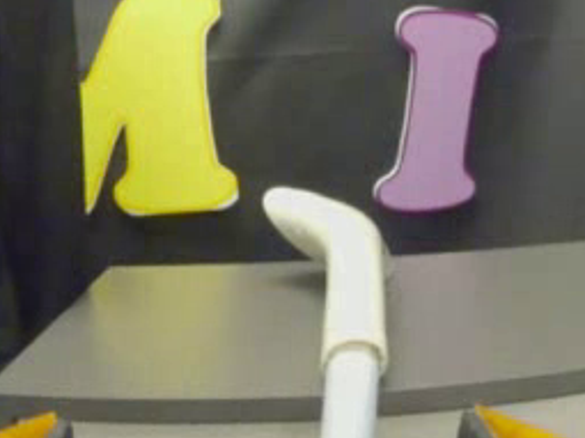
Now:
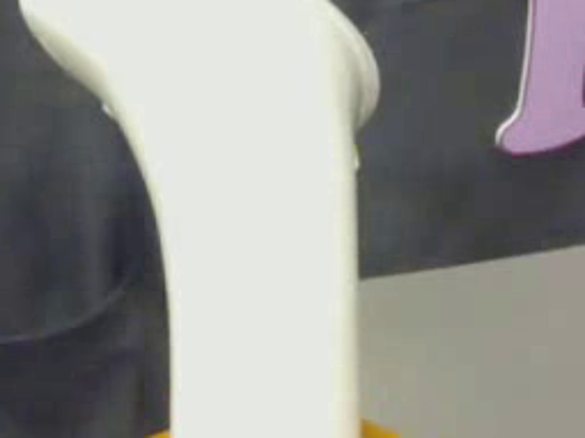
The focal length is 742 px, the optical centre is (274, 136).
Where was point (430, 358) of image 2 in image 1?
[224, 302]
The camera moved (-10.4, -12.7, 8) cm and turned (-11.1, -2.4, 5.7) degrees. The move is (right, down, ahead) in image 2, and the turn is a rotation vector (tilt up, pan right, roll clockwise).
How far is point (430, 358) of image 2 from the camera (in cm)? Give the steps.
In image 1: (224, 302)
Lens distortion: too large to triangulate
Depth: about 44.4 cm
